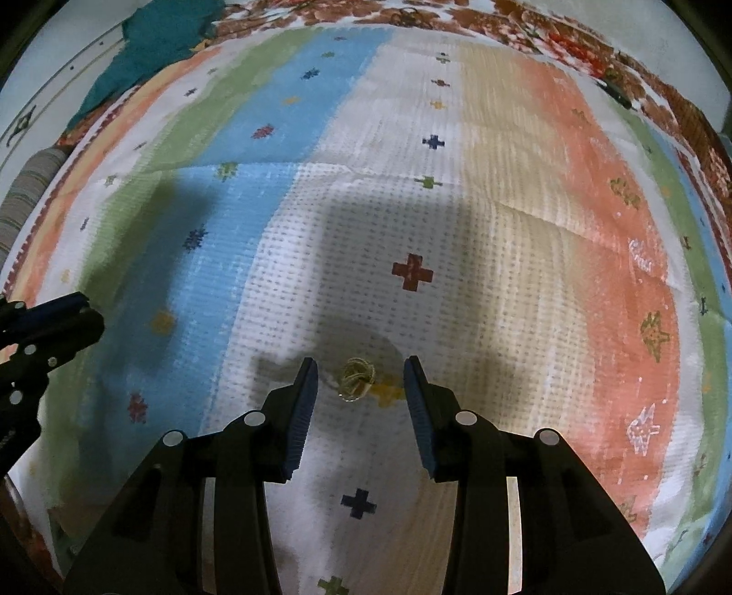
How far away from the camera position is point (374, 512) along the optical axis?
0.10 metres

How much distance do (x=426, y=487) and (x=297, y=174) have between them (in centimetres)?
19.2

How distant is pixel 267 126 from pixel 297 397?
0.22 meters

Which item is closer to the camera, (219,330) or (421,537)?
(421,537)

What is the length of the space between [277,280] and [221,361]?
52mm

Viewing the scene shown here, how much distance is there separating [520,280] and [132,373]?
0.24 meters

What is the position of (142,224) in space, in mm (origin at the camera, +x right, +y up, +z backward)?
(-180, 61, -169)

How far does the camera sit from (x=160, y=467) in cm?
5.0

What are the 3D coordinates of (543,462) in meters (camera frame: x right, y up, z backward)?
(0.049, -0.045, -0.056)

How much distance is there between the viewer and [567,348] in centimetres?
12.1

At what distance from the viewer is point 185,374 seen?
5.08 inches

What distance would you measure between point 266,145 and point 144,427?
21.6cm

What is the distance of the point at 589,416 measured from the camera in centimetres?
10.8

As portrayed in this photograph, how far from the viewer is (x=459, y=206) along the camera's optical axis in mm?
149

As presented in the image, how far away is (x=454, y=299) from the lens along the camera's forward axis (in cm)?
13.2

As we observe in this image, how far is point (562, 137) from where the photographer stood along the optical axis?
18.6 centimetres

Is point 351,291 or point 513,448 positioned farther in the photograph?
point 351,291

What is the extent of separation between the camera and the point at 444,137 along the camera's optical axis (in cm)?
17.9

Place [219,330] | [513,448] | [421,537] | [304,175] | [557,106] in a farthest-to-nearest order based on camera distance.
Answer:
1. [557,106]
2. [304,175]
3. [219,330]
4. [421,537]
5. [513,448]

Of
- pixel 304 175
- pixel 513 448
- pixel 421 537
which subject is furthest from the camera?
pixel 304 175

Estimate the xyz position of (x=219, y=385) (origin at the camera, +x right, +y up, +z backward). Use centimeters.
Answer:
(-7.5, -4.4, -12.6)

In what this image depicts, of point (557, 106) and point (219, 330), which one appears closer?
point (219, 330)

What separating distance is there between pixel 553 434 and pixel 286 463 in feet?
0.26
